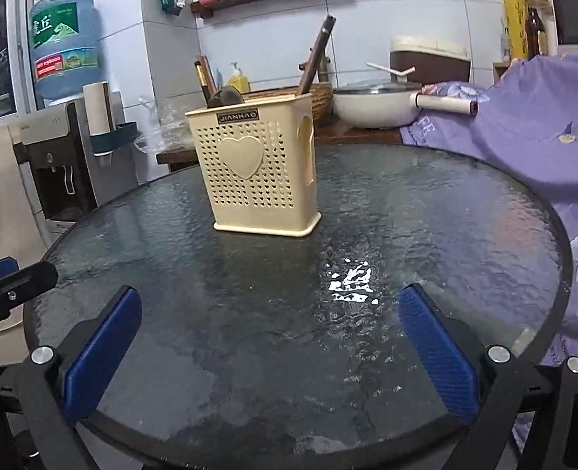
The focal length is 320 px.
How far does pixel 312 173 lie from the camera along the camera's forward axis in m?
0.375

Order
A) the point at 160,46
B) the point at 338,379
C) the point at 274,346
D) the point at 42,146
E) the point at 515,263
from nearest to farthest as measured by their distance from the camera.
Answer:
the point at 338,379 → the point at 274,346 → the point at 515,263 → the point at 42,146 → the point at 160,46

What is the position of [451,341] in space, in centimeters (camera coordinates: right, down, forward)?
(4.8, 3.3, 8.4)

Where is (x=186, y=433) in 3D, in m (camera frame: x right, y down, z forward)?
(-0.059, 0.124, 0.164)

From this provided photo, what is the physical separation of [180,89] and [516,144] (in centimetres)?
117.1

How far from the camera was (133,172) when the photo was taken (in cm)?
112.5

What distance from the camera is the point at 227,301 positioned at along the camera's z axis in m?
0.284

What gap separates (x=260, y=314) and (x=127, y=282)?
0.165 metres

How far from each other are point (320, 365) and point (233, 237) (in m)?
0.227

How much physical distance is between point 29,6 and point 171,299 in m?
1.418

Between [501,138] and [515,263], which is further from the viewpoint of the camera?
[501,138]

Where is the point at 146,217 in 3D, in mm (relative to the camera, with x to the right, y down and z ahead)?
(-234, -24, 495)

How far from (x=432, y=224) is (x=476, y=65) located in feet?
3.703

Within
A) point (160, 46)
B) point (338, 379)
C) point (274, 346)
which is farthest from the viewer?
point (160, 46)

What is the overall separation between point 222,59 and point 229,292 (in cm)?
128.1

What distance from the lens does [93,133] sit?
2.798ft

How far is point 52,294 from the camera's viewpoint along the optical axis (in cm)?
30.5

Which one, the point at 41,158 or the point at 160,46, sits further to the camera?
the point at 160,46

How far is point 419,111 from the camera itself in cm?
82.1

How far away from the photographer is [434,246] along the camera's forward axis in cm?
31.8

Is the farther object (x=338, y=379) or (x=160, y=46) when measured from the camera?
(x=160, y=46)

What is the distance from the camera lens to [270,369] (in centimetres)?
21.0

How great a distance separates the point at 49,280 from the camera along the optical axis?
0.520 ft
